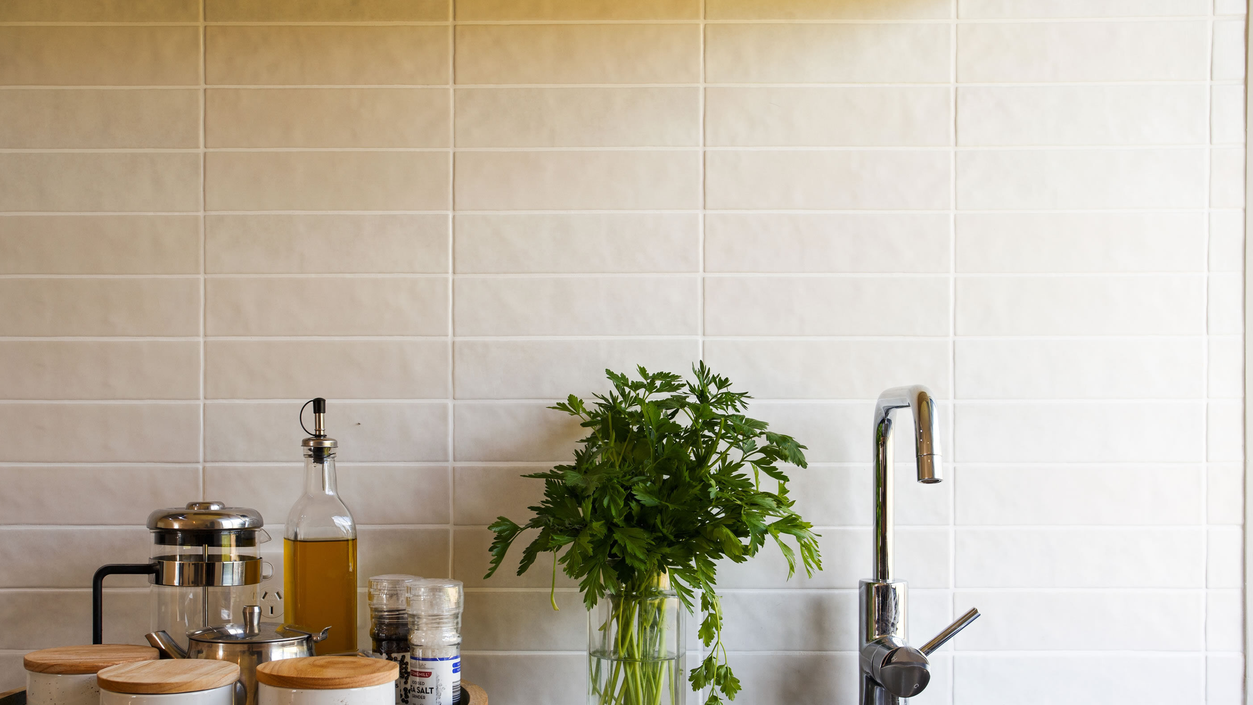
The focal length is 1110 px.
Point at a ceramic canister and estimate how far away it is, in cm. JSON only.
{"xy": [325, 701], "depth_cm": 73.5}
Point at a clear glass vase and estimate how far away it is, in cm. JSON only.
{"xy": [637, 672], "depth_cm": 88.9}
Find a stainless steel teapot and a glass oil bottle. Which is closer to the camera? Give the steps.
Stainless steel teapot: at (243, 656), depth: about 80.2 cm
Glass oil bottle: at (321, 547), depth: about 90.9 cm
Compare the depths: 80.2 < 90.9
Closer to the camera: stainless steel teapot
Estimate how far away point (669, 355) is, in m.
1.020
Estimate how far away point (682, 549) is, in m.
0.859
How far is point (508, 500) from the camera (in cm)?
102.0
